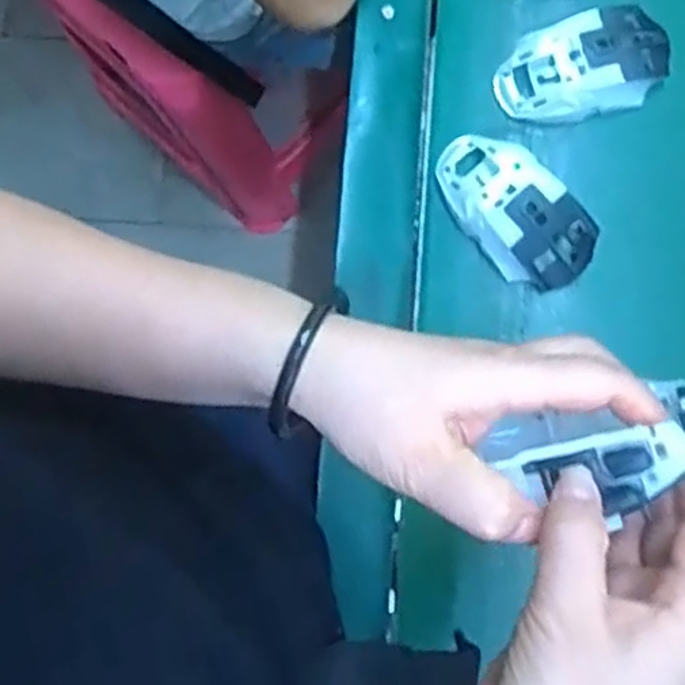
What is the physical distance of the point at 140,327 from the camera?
329mm

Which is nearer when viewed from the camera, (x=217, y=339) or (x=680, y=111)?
(x=217, y=339)

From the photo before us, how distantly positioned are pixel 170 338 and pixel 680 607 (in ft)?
0.66

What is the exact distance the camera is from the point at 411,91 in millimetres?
564

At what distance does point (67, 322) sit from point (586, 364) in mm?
194

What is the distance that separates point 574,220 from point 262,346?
28.1cm

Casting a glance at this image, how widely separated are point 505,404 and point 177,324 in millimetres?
125

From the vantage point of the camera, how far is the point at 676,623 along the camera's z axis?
0.29m

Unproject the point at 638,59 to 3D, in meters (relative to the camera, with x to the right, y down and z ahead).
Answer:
(0.193, -0.184, 0.519)

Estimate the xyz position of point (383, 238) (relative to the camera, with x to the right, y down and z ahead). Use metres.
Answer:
(0.028, -0.071, 0.563)

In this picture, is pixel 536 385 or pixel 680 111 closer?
pixel 536 385

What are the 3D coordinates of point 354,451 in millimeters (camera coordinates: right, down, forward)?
(5, 37, 315)

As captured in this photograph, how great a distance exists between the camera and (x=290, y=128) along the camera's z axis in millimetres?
1151

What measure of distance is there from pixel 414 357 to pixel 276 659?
14.3 centimetres

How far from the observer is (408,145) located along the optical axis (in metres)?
0.57

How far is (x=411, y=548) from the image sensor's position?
560 millimetres

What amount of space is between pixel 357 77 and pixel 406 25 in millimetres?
52

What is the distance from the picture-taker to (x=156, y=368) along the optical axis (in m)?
0.34

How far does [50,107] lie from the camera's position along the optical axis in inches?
56.50

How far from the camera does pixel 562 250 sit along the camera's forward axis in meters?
0.53
